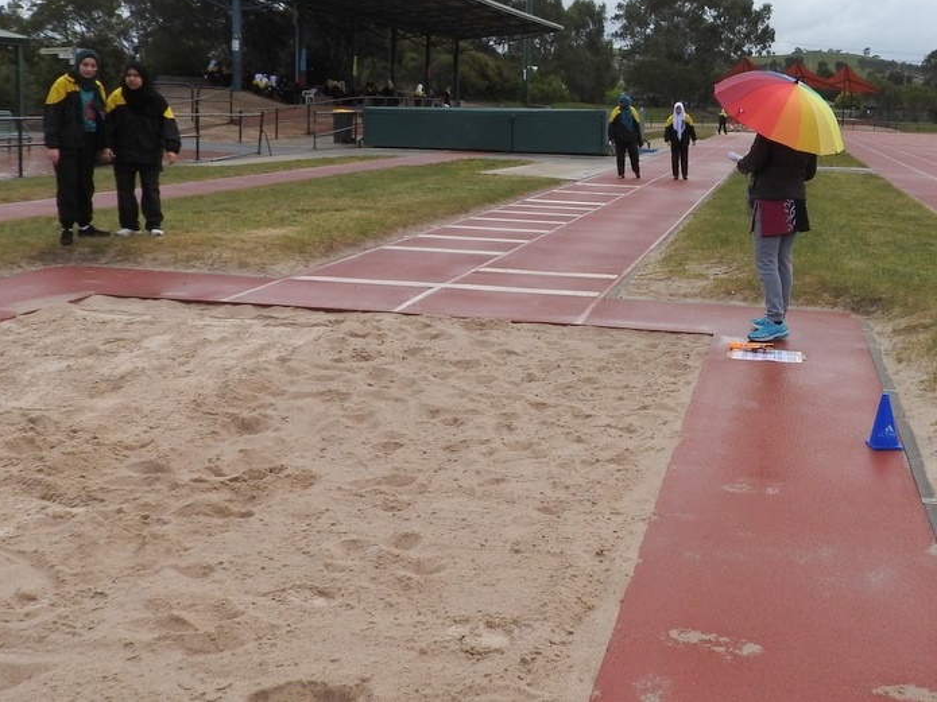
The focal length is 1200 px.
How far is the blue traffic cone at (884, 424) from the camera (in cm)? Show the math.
Opposite edges: (882, 392), (897, 450)
Real span ~ 30.4 cm
Span in pixels = sqrt((897 - 882)**2 + (450 - 392)**2) = 60 px
Depth = focal length * real span / span in pixels = 1200 * 30.4 / 60 = 608.0 cm
